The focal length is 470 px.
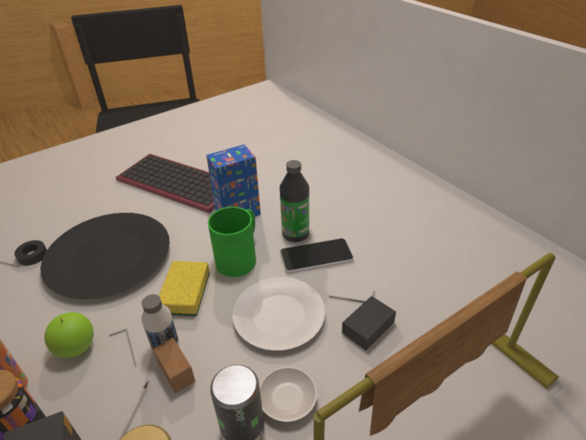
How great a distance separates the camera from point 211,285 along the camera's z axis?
934mm

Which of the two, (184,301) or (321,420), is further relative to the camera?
(184,301)

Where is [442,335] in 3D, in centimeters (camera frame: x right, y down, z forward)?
(17.7, 13.6, 55.5)

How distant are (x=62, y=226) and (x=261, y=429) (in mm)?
698

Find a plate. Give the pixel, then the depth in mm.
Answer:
(105, 255), 1002 mm

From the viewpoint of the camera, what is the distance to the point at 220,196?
101.5 cm

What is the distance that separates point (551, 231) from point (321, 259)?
495 mm

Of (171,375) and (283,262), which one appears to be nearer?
(171,375)

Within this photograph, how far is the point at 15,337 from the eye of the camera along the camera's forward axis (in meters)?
0.85

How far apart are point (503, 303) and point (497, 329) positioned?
6.0 centimetres

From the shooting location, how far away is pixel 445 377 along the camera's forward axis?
0.63 metres

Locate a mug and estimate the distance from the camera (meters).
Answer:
(233, 246), 0.895 meters

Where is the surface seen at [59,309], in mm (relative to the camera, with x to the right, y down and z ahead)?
(-446, 171, 896)

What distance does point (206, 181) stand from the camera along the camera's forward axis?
1.18 meters

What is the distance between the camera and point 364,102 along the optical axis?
132.4cm

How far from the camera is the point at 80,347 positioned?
0.79 meters

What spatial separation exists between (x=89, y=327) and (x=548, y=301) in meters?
0.83

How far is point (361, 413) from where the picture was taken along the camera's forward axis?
0.72m

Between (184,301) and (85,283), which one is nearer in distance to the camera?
(184,301)

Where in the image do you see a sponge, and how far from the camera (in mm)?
(184,287), 888 mm
